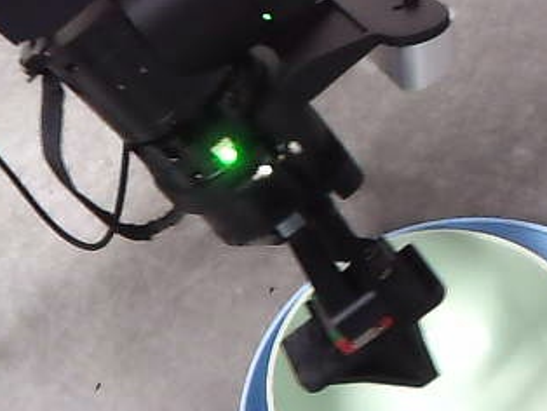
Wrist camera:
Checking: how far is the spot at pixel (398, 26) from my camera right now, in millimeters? Around 254 mm
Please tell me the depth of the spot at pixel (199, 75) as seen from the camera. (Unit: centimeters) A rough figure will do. Around 25 cm
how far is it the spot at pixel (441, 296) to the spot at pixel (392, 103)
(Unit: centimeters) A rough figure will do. Around 21 cm
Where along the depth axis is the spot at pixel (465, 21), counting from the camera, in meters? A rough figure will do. Around 0.52 m
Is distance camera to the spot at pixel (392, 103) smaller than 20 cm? No
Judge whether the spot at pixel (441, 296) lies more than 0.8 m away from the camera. No
